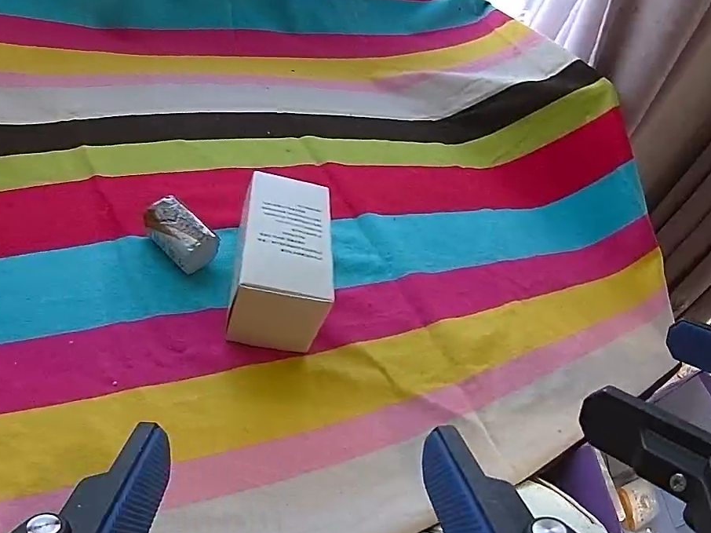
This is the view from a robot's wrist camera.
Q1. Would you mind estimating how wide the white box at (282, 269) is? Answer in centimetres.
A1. 5.2 centimetres

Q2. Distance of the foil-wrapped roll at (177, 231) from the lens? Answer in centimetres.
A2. 28.4 centimetres

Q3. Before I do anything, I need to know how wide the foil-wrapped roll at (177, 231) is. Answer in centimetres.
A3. 2.9 centimetres

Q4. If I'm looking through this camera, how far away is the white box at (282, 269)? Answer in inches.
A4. 9.9 inches

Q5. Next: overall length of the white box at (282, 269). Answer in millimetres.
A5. 105 millimetres

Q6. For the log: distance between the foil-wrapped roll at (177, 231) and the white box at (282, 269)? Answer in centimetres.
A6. 7.7 centimetres

